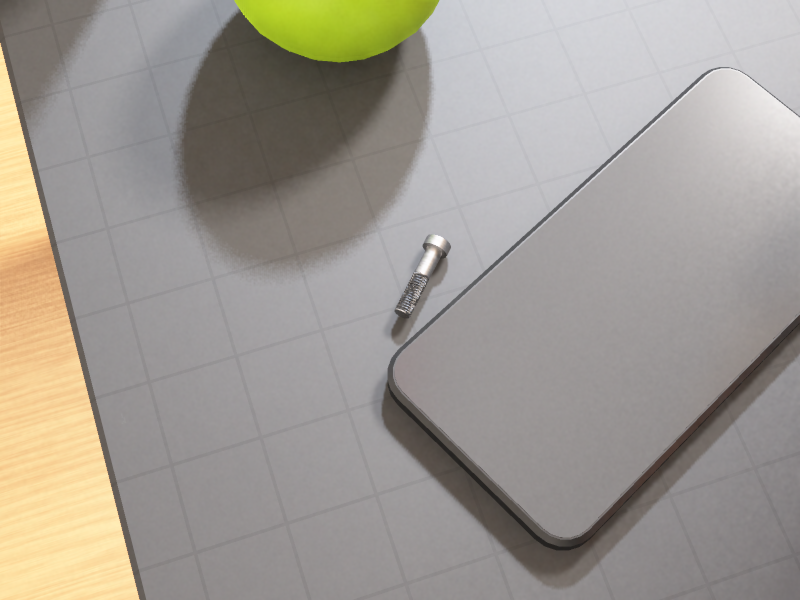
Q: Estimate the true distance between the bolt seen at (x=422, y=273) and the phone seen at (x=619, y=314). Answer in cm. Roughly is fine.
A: 6
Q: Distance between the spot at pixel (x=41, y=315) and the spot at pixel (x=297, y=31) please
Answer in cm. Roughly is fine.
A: 107
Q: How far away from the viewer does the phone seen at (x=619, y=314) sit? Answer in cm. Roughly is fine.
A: 36
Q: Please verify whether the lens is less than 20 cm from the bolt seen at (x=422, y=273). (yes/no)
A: no
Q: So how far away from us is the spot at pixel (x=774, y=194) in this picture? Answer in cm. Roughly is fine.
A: 37
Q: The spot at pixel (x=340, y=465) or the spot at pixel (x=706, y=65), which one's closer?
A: spot at pixel (x=340, y=465)
